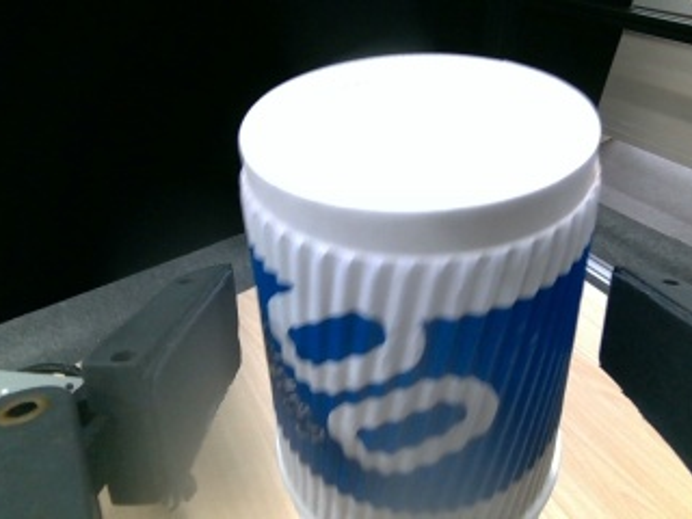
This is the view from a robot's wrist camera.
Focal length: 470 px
nearer the camera, pixel 76,357 or pixel 256,221: pixel 256,221
lens-to-pixel 5,187 distance (cm): 118.0
depth of pixel 667,154 (cm): 147.2
camera range to pixel 44,115 (cm): 112.1
pixel 109,251 camera range (cm): 141.6
est. distance pixel 667,154 to pixel 256,221 (cm): 180.1
